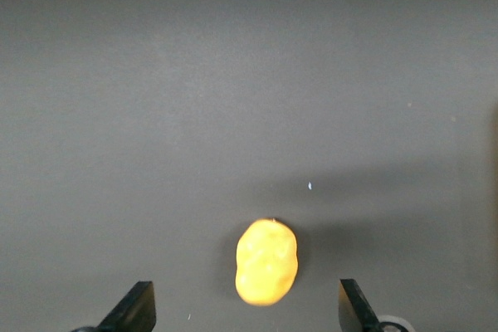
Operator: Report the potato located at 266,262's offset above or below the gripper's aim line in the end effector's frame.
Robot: Down: 0.038 meters
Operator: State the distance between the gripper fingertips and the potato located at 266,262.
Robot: Around 0.171 meters
